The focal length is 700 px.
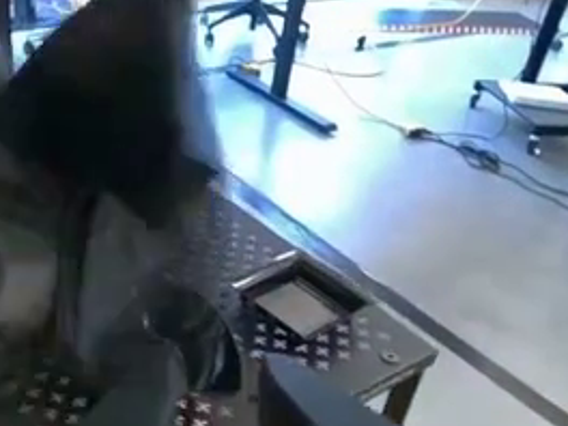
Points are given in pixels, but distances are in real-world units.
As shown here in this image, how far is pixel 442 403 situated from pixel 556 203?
1.42 meters

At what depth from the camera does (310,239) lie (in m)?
2.42

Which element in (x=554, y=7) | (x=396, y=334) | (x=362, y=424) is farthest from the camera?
(x=554, y=7)

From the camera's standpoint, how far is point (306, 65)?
3945mm

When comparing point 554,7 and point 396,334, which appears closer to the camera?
point 396,334

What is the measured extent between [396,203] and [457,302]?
0.59m

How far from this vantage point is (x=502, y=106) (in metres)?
3.81

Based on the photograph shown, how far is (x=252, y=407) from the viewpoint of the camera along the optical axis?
32.4 centimetres

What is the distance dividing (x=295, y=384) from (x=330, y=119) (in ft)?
10.80

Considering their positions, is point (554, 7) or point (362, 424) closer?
point (362, 424)

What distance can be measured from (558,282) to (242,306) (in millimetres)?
2301

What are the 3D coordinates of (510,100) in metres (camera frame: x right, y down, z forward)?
(1.021, -0.513, 3.514)

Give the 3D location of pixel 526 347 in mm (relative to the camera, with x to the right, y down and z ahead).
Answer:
(683, 394, 2146)

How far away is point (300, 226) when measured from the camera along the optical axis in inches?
98.32

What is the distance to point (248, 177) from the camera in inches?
107.78

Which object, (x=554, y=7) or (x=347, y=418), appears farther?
(x=554, y=7)

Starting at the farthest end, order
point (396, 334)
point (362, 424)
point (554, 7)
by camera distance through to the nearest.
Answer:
point (554, 7)
point (396, 334)
point (362, 424)

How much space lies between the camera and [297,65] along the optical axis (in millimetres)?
3912

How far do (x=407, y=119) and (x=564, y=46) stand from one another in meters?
1.63

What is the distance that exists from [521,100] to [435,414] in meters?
2.09

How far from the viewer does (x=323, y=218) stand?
2575mm

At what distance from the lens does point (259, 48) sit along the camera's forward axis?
12.875ft

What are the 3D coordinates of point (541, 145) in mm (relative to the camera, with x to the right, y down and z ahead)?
(1153, -302, 3503)
